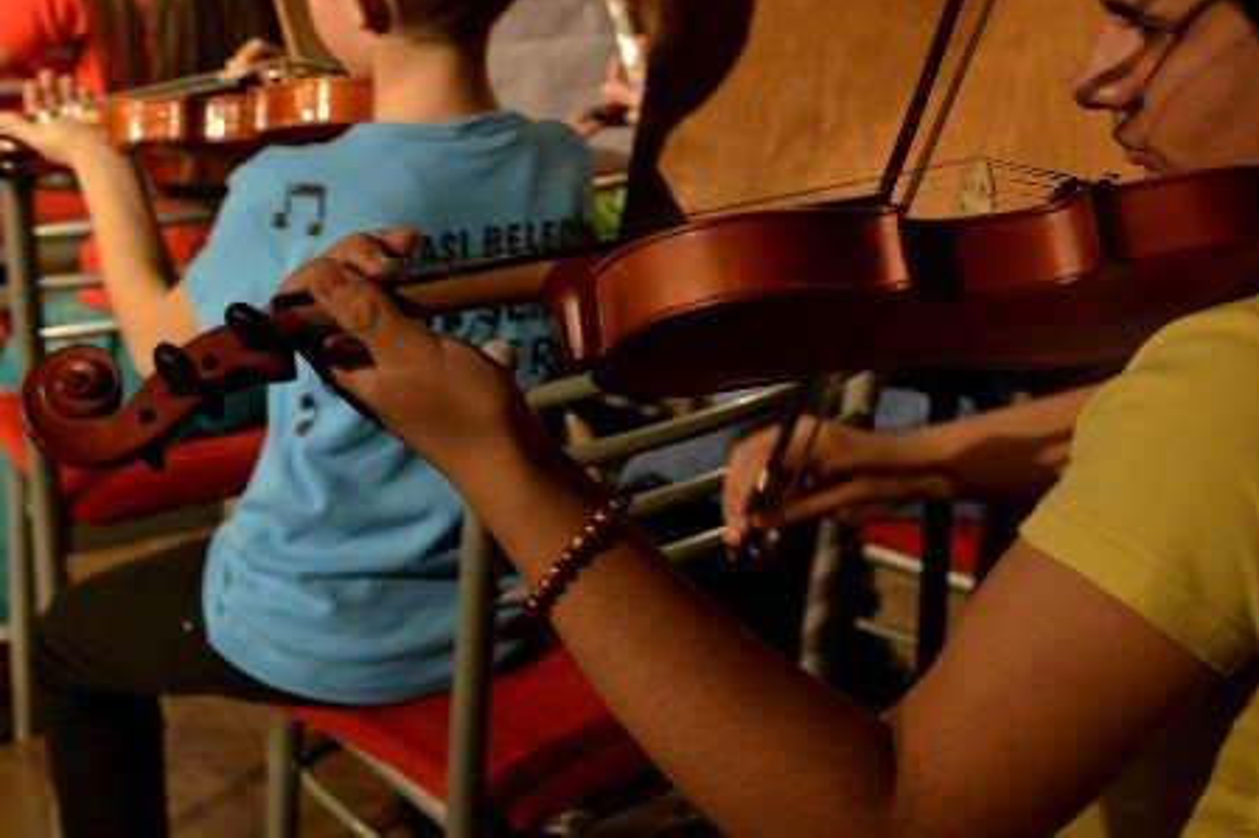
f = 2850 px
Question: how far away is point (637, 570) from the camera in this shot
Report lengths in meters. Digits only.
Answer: 1.19

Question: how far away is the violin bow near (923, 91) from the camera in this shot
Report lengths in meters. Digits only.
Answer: 1.41

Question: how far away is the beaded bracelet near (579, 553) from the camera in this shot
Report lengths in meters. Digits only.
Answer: 1.19

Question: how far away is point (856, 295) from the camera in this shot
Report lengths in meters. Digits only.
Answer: 1.29

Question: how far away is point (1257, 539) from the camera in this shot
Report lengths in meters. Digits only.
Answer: 1.12

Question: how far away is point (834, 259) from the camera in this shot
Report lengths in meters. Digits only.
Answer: 1.28

